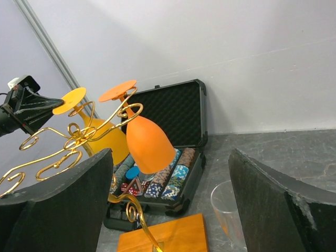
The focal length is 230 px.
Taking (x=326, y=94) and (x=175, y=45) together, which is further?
(x=175, y=45)

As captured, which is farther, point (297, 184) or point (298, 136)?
point (298, 136)

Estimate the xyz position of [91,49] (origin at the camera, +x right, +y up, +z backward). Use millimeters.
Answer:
(-284, 287, -850)

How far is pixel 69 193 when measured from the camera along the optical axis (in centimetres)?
8.6

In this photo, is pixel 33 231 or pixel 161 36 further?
pixel 161 36

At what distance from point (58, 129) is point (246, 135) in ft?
2.402

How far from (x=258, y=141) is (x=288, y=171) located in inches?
5.74

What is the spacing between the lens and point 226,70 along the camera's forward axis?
0.671m

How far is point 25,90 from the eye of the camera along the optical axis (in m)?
0.482

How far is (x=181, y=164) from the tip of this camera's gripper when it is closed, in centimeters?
47.2

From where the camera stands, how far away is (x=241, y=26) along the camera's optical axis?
0.583 meters

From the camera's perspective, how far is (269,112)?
680 mm

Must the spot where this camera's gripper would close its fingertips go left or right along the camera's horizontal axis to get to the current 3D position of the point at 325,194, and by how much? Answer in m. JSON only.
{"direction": "right", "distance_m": 0.050}

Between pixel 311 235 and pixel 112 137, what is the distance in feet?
1.399

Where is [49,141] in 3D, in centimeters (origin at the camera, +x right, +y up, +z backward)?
(-46.8, -5.9, -90.1)

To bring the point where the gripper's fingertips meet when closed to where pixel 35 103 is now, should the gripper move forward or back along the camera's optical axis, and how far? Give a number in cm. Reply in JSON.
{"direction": "forward", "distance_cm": 30.0}

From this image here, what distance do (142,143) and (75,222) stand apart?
32.9cm

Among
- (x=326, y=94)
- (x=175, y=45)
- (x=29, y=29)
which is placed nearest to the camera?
(x=326, y=94)

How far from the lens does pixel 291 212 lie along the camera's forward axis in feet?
0.227

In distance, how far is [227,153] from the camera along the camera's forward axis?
26.75 inches

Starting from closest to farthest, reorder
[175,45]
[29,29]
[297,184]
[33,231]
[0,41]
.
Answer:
1. [33,231]
2. [297,184]
3. [175,45]
4. [0,41]
5. [29,29]

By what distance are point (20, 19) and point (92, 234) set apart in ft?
3.270

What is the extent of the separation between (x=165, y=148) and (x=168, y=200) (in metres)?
0.171

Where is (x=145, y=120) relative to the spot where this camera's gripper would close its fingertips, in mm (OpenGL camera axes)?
(-44, 27, -285)

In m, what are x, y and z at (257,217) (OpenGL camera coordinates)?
(0.039, -0.040, -0.097)

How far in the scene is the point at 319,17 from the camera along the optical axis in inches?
19.58

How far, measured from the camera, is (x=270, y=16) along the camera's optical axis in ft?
1.771
